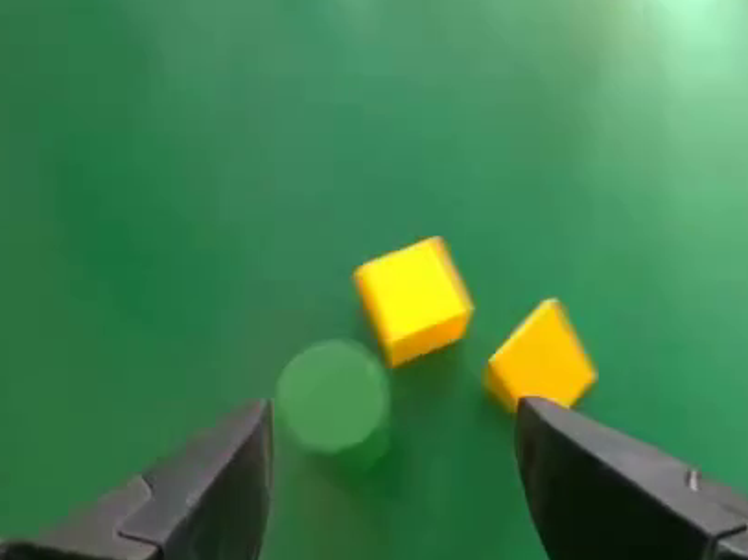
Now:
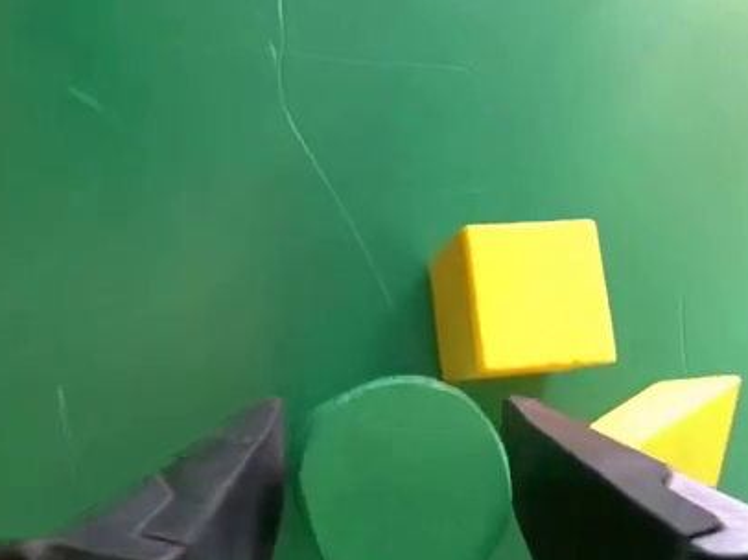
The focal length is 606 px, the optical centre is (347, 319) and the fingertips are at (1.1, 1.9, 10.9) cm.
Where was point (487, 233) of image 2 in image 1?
[375, 265]
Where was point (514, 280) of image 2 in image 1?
[398, 285]
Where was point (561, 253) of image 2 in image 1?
[422, 261]
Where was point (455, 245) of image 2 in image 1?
[363, 278]
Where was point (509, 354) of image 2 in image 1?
[406, 326]
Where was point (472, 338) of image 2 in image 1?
[382, 323]
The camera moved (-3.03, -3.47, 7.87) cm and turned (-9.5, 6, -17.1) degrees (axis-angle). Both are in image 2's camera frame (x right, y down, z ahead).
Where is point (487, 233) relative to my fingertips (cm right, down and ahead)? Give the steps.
In image 1: (375, 265)
Lens distortion: small
Without the rotation = (375, 265) rotated by (9.5, -6, 17.1) degrees = (342, 164)
Disparity in x = 342 - 487 = -145 px
Pixels from centre = 342 - 347 = -5 px
Depth = (focal length × move right - pixels from centre × move ahead) / disparity = (606 × (-3.03) - (-5) × 7.87) / (-145) = (-1836.18 - (-39.35)) / (-145) = -1796.83 / (-145) = 12.4 cm
Right of the camera = (x - centre x) × depth / focal length = (487 - 347) × 12.4 / 606 = 2.9 cm
Down from the camera = (y - centre y) × depth / focal length = (233 - 319) × 12.4 / 606 = -1.8 cm
Offset = (right, down, depth) - fingertips = (2.9, -1.8, 12.4) - (1.1, 1.9, 10.9) = (1.8, -3.7, 1.5) cm
Between the fingers? no
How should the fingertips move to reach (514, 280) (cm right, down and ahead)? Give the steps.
In image 1: (398, 285)
Lens distortion: small
Without the rotation = (398, 285) rotated by (9.5, -6, 17.1) degrees = (359, 192)
Disparity in x = 359 - 514 = -155 px
Pixels from centre = 359 - 347 = 12 px
Depth = (focal length × move right - pixels from centre × move ahead) / disparity = (606 × (-3.03) - 12 × 7.87) / (-155) = (-1836.18 - 94.44) / (-155) = -1930.62 / (-155) = 12.5 cm
Right of the camera = (x - centre x) × depth / focal length = (514 - 347) × 12.5 / 606 = 3.4 cm
Down from the camera = (y - centre y) × depth / focal length = (280 - 319) × 12.5 / 606 = -0.8 cm
Offset = (right, down, depth) - fingertips = (3.4, -0.8, 12.5) - (1.1, 1.9, 10.9) = (2.3, -2.7, 1.6) cm
Between the fingers? no
